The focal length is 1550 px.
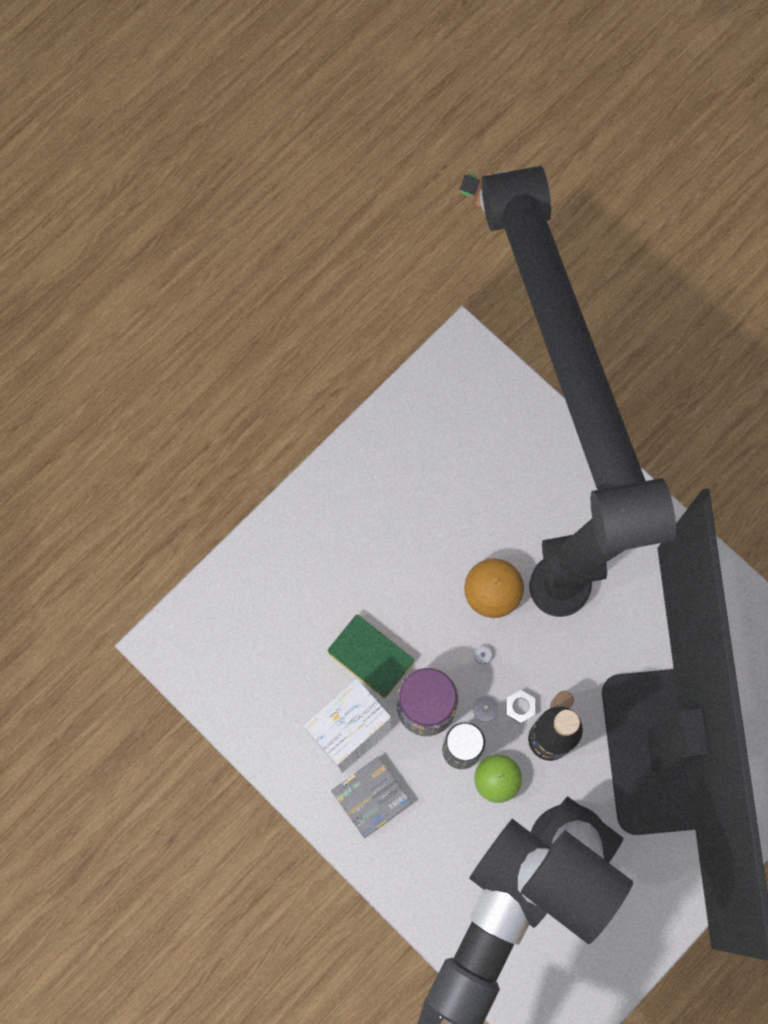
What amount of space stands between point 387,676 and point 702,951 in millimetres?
924

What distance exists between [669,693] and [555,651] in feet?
0.546

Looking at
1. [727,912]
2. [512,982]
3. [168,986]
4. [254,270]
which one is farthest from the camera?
[254,270]

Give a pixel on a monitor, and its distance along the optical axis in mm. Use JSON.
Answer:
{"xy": [693, 741], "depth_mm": 1864}

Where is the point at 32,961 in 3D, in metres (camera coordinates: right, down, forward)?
(-0.605, 0.774, 2.675)

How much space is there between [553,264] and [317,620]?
0.678 meters

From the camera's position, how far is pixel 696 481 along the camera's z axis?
286.1cm

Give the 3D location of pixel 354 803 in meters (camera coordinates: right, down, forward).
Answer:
(-0.040, 0.394, 2.099)

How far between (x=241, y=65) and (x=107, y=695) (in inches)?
49.68

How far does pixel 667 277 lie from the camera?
2.954m

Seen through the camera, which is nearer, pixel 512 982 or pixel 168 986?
pixel 512 982

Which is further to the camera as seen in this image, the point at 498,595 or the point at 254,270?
the point at 254,270

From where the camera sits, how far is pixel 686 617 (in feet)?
6.315

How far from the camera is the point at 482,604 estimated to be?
2125 mm

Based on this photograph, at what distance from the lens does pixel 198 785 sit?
274.1cm

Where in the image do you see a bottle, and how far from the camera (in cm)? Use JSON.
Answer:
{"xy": [555, 733], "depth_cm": 195.4}

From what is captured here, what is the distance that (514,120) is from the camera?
303.3 centimetres

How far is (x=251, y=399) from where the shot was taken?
2906 millimetres

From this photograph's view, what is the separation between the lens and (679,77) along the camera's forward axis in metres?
3.051
